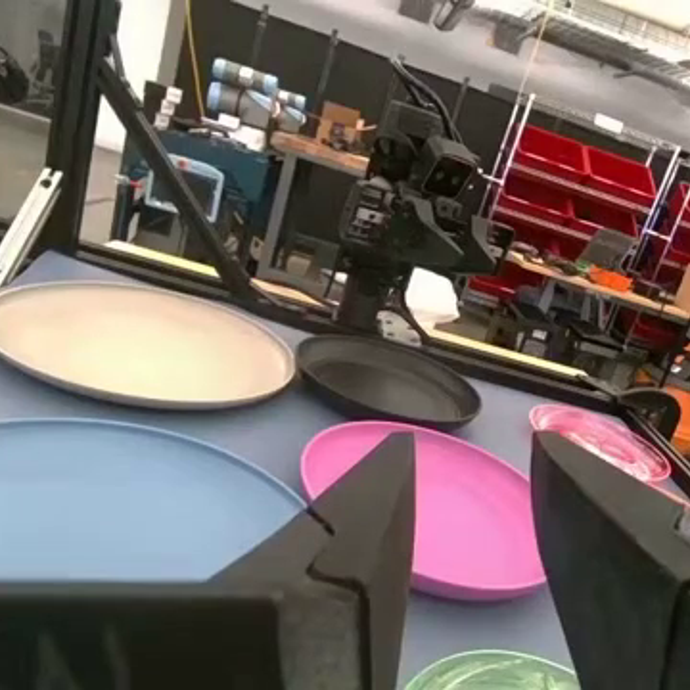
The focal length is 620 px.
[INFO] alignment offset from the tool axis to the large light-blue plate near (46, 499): Left: 20.9cm, down: 13.8cm.
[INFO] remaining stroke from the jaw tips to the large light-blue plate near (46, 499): 18.6cm.
